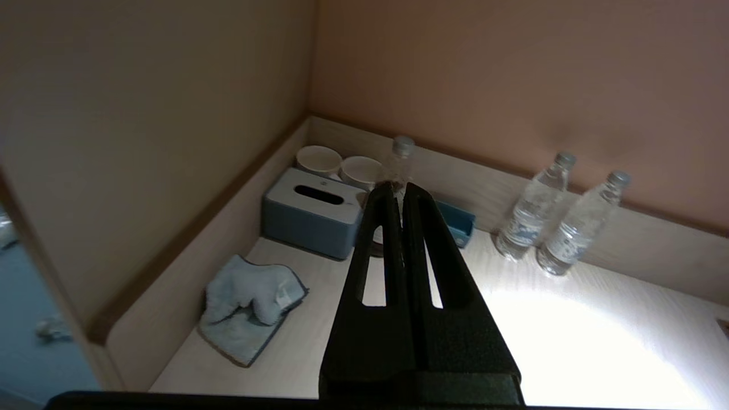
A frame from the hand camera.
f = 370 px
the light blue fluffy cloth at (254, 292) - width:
0.135 m
